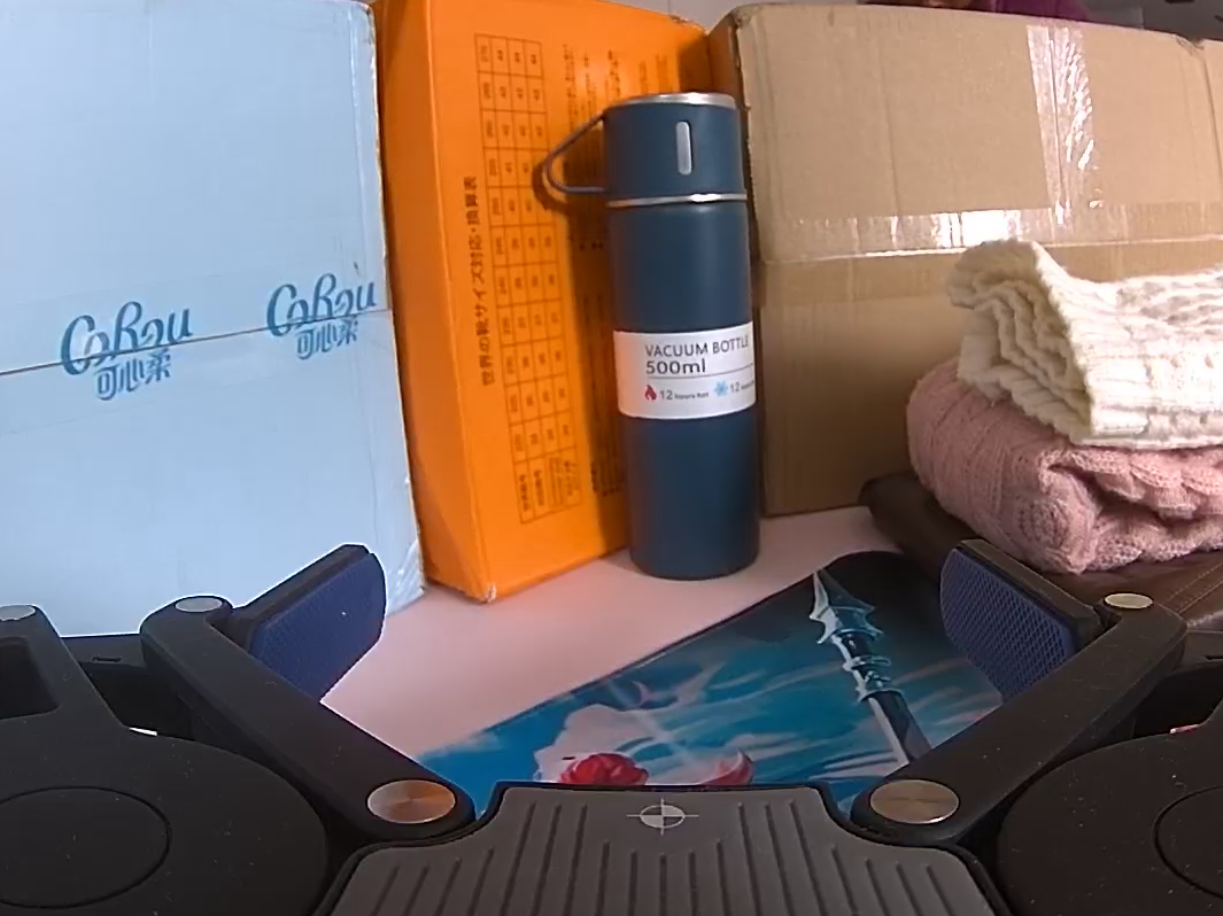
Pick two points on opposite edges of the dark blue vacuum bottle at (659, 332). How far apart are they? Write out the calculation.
True span ≈ 22.4 cm
Opposite edges: (638, 98), (682, 579)
Span in the image = √((682 − 638)² + (579 − 98)²) = 483 px
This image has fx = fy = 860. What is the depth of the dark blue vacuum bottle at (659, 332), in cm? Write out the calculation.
Depth = focal length × true span / span in the image = 860 × 22.4 / 483 = 39.9 cm
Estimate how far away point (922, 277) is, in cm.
46.1
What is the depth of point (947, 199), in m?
0.462
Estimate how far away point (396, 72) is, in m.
0.356
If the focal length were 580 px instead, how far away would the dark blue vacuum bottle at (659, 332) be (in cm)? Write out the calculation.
Depth = focal length × true span / span in the image = 580 × 22.4 / 483 = 26.9 cm
